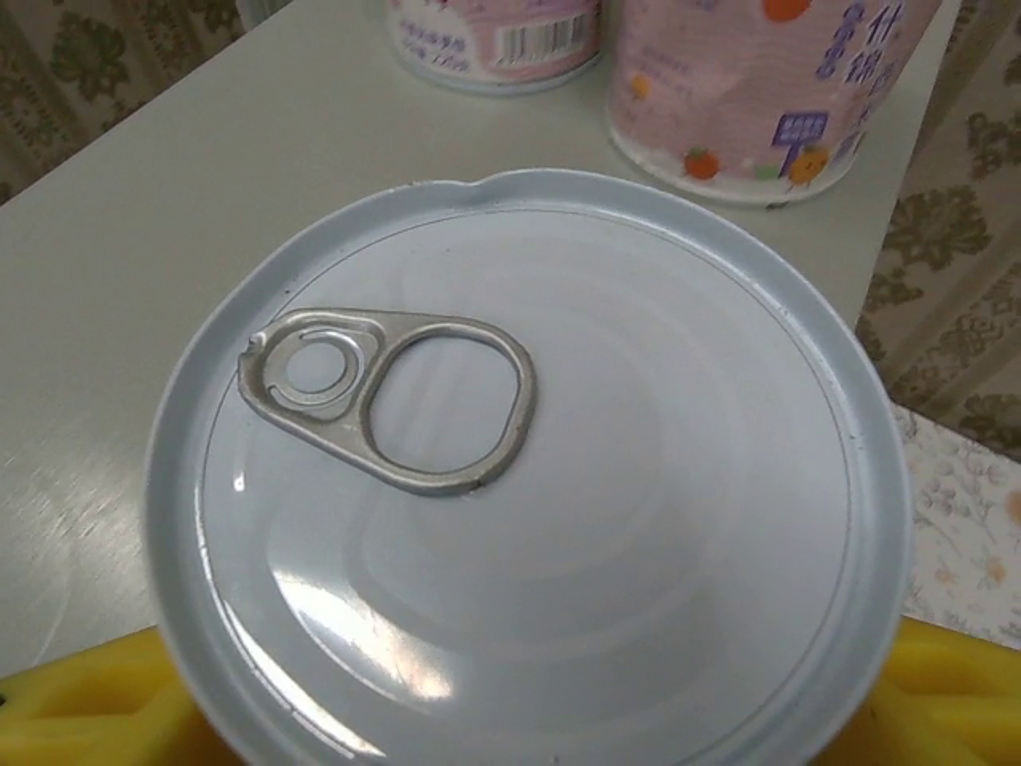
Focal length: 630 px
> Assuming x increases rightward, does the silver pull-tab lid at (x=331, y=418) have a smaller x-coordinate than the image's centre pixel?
yes
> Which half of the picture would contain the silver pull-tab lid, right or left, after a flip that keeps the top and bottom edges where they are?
right
